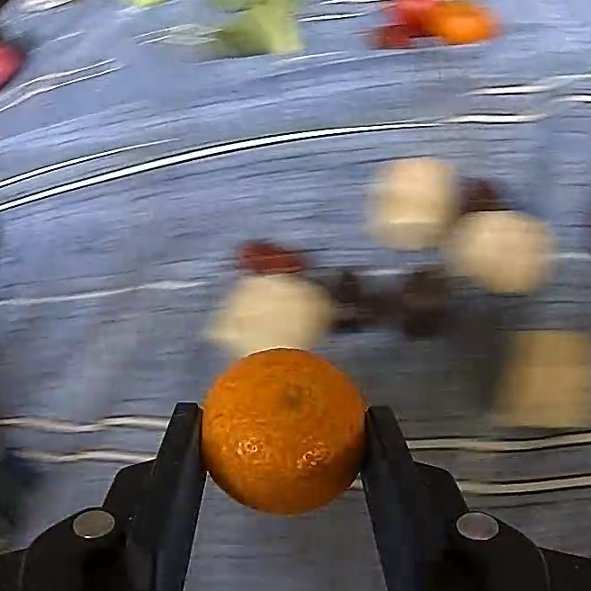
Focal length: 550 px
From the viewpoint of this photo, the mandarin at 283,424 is 4.2 inches away.
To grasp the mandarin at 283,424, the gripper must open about 1.3 inches.
